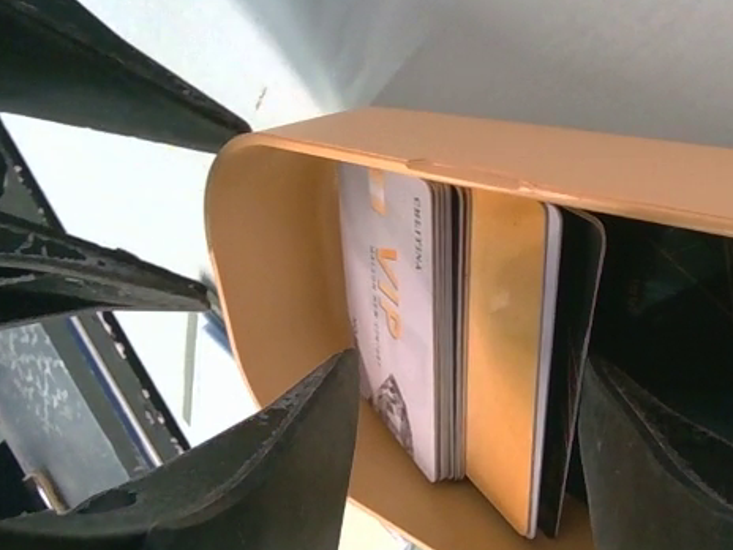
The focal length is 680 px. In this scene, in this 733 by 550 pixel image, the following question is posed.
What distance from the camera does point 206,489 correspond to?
8.0cm

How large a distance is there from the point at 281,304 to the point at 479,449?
0.243 feet

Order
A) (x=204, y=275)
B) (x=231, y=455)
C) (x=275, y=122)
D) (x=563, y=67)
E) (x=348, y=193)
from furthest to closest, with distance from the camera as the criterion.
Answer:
(x=204, y=275)
(x=275, y=122)
(x=348, y=193)
(x=563, y=67)
(x=231, y=455)

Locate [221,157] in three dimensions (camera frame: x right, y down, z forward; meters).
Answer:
(-0.033, -0.028, 0.170)

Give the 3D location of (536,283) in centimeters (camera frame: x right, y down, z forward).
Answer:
(3.4, 0.2, 13.1)

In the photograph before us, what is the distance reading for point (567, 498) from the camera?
0.161m

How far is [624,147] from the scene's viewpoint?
120 mm

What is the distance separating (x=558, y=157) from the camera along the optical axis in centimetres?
11.7

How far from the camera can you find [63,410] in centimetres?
58.7

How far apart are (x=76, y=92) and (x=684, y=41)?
151 mm

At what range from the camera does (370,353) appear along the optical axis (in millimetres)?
200

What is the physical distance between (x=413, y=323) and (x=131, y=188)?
0.685 feet

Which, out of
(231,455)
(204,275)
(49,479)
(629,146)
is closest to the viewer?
(231,455)

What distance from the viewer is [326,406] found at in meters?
0.119

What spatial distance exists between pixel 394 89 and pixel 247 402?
192mm

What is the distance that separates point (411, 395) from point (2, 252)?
0.323 feet

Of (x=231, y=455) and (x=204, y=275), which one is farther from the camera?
(x=204, y=275)

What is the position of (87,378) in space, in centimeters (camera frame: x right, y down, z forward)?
(-18.6, 7.1, 49.5)

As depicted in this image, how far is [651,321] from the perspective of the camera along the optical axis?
0.418ft

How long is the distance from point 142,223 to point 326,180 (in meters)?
0.172

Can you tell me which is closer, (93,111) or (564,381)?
(564,381)

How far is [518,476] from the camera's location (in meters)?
0.156
